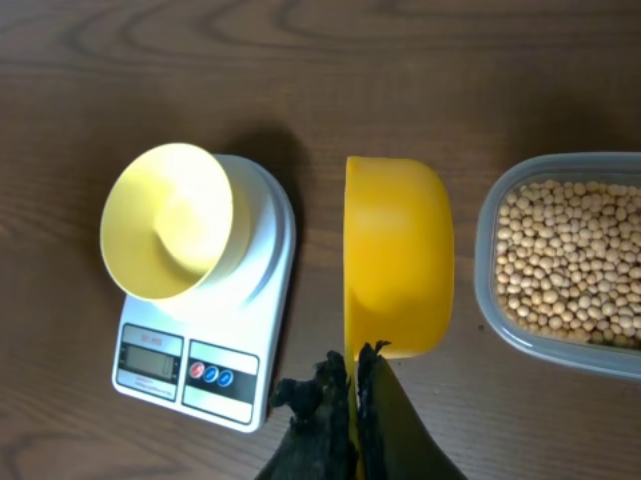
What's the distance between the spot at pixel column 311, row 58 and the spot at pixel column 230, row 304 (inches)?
9.4 in

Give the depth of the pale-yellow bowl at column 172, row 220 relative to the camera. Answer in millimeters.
370 mm

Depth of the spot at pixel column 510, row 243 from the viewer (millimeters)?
253 mm

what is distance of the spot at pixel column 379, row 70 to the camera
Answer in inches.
14.9 in

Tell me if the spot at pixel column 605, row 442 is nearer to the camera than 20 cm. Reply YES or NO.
NO

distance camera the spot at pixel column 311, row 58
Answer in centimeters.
40.5 cm

